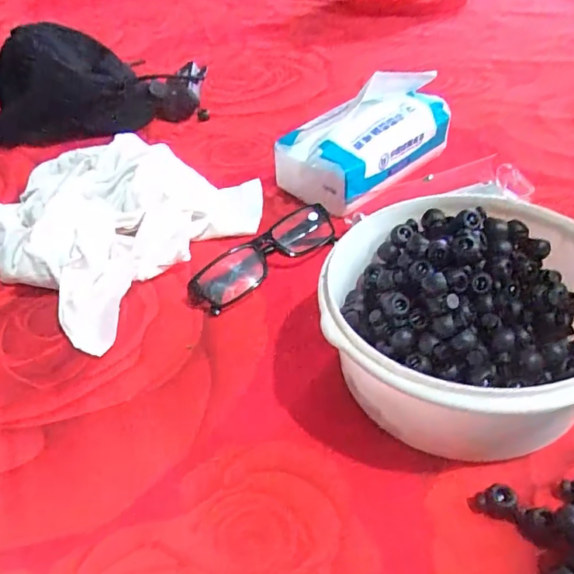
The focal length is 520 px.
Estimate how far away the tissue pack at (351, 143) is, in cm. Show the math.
Edges: (276, 180), (437, 72)
True size ≈ 18.5 cm
Size in pixels = √((437 - 276)² + (180 - 72)²) = 194 px
Depth = focal length · true size / size in pixels = 520 · 18.5 / 194 = 49.6 cm
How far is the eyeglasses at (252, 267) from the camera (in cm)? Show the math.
Edges: (189, 303), (329, 215)
True size ≈ 13.4 cm
Size in pixels = √((329 - 189)² + (303 - 215)²) = 165 px
Depth = focal length · true size / size in pixels = 520 · 13.4 / 165 = 42.2 cm
